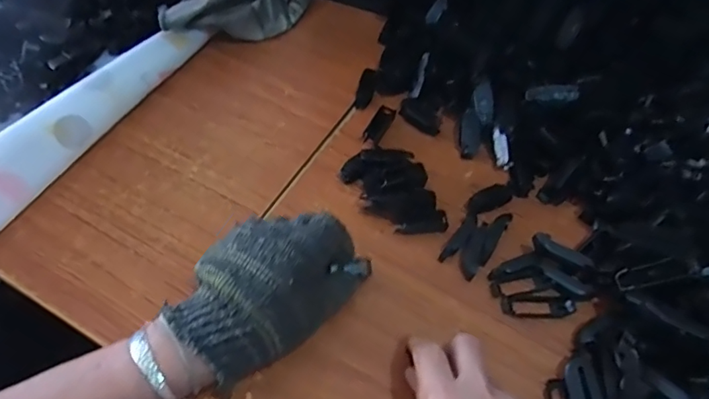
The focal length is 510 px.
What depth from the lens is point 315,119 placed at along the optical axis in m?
0.534

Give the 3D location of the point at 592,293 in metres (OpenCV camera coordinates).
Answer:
(0.204, 0.081, 0.435)

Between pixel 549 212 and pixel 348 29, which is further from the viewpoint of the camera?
pixel 348 29

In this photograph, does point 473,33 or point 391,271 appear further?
point 473,33

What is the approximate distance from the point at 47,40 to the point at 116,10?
8.1cm

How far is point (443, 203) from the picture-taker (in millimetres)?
475

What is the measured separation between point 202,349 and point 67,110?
0.285 metres

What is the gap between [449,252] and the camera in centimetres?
45.0

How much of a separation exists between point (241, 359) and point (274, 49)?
385 mm

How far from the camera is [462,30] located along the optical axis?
21.44 inches

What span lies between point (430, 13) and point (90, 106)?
37.7 cm

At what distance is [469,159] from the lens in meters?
0.516

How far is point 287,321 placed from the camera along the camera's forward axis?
344 mm

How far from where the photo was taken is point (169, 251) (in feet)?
1.458

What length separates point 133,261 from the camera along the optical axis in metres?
0.440

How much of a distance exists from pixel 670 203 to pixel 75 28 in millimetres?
610

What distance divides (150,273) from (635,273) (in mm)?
402

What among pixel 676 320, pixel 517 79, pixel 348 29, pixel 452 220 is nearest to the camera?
pixel 676 320

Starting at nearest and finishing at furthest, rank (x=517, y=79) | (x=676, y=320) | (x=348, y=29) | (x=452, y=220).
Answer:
(x=676, y=320) < (x=452, y=220) < (x=517, y=79) < (x=348, y=29)

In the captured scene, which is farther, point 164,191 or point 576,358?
point 164,191

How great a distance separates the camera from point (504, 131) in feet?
1.624

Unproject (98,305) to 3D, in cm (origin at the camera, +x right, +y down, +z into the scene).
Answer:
(-21.4, 8.9, 42.6)

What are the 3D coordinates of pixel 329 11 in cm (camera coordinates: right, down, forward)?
(-3.1, -22.9, 61.9)
